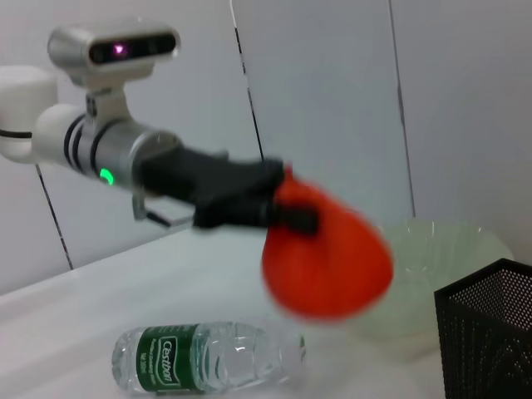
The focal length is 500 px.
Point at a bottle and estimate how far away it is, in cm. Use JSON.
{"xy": [208, 357], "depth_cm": 45.1}
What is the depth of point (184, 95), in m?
0.938
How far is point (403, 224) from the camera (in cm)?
63.5
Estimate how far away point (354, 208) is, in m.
0.823
